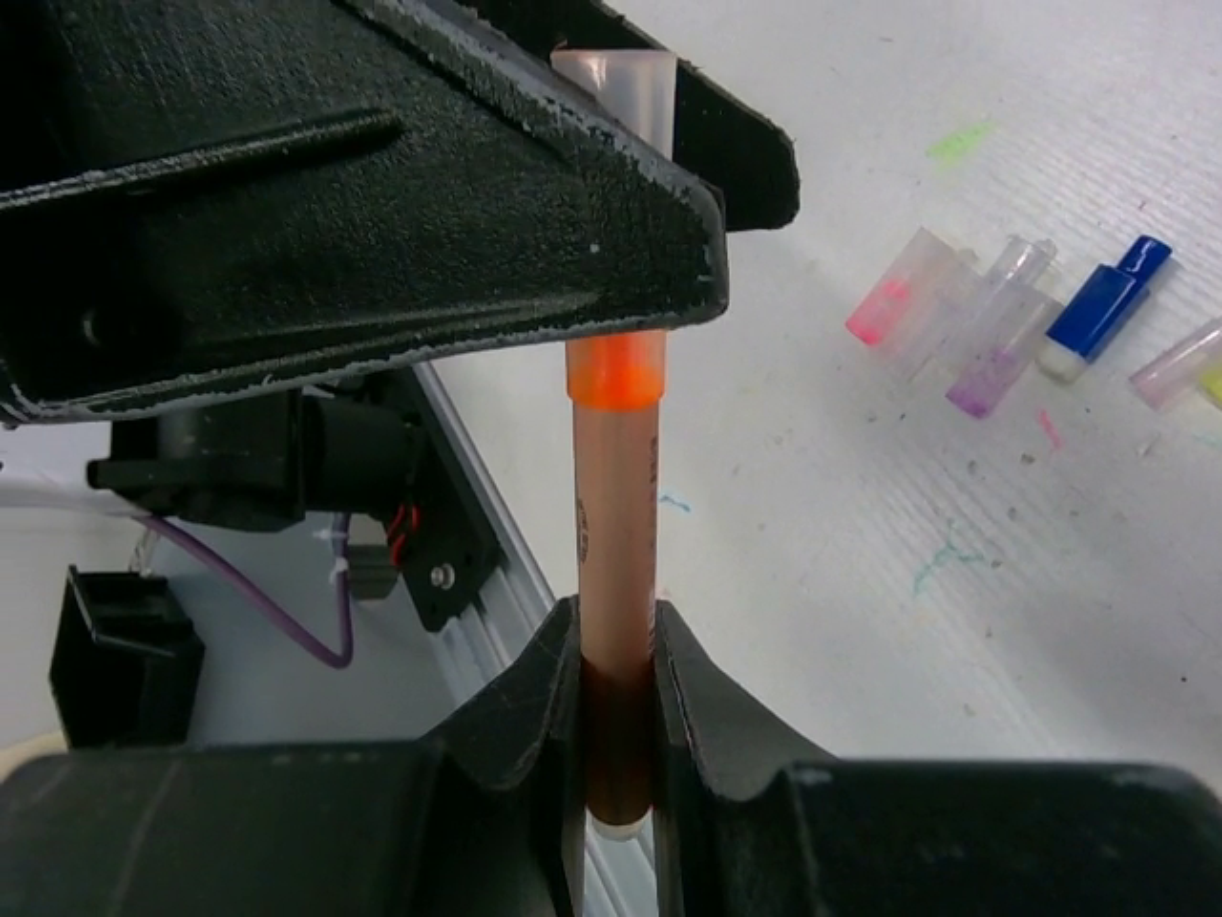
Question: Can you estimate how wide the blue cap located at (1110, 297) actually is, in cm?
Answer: 1.3 centimeters

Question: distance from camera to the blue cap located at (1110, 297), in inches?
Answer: 7.6 inches

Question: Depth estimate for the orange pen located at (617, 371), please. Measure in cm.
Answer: 9.0 centimeters

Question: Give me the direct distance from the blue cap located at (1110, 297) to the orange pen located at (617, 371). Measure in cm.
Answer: 16.8 centimeters

